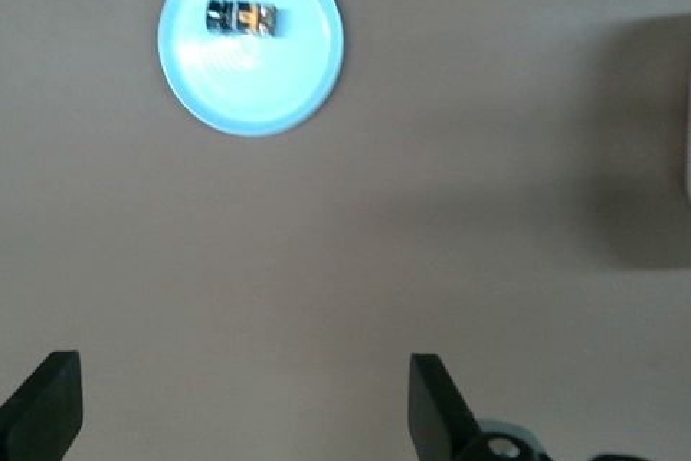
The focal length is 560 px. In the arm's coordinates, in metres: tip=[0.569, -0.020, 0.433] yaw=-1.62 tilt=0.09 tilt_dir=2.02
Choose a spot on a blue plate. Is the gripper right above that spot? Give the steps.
Blue plate: at (245, 84)
Where the gripper would land: (304, 177)
Offset right in the image: about -0.059 m
Offset up in the image: about 0.099 m
Image right, in the arm's axes = (cos(yaw), sin(yaw)) = (cos(-1.62), sin(-1.62)) = (-0.049, -0.999)
Image up, in the arm's axes = (-sin(yaw), cos(yaw)) = (0.999, -0.049)
Move = offset right * image right + offset up * image up = -0.059 * (-0.049, -0.999) + 0.099 * (0.999, -0.049) = (0.102, 0.054) m
New position = tip + move = (0.569, -0.020) + (0.102, 0.054) = (0.671, 0.034) m
Distance to move = sqrt(0.102^2 + 0.054^2) = 0.115 m
Lined up (within 0.02 m)? 0.115 >= 0.02, so no
